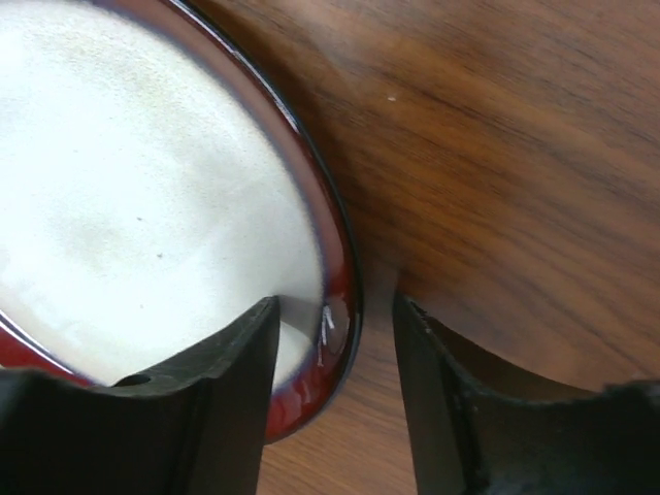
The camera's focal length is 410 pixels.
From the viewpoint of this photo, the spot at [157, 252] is 15.4 centimeters away.
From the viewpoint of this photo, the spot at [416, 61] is 11.0 centimeters away.
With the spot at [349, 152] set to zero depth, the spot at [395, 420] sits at 5.9 centimeters.
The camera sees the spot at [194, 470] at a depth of 6.7 centimeters.
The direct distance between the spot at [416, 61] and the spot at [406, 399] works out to 9.5 centimeters.
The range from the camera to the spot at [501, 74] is 10.7 centimeters.
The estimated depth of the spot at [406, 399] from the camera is 11.8 centimeters.
